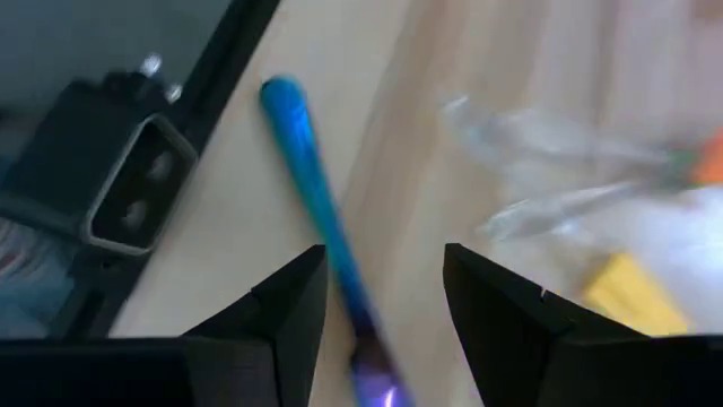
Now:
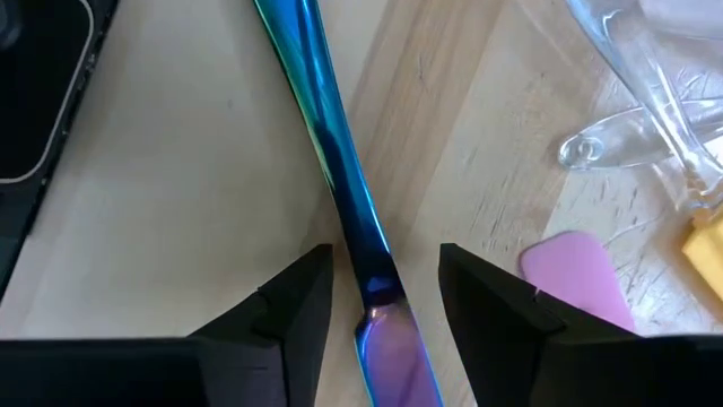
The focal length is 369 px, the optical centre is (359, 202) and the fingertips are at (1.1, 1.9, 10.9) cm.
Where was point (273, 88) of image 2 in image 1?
[293, 203]
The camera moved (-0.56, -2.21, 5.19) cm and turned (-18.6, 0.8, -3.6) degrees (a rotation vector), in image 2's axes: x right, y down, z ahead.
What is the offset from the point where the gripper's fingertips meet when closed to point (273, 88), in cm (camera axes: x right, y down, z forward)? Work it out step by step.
Match in image 1: (293, 203)
Lens distortion: small, but there's too little parallax to triangulate reliably
Estimated depth ≈ 9.7 cm
Right of the camera = (x − centre x) × depth ÷ focal length = (273 − 359) × 9.7 ÷ 369 = -2.3 cm
Down from the camera = (y − centre y) × depth ÷ focal length = (88 − 202) × 9.7 ÷ 369 = -3.0 cm
Offset = (right, down, depth) − fingertips = (-2.3, -3.0, 9.7) − (1.1, 1.9, 10.9) = (-3.4, -4.9, -1.2) cm
Between the fingers? no
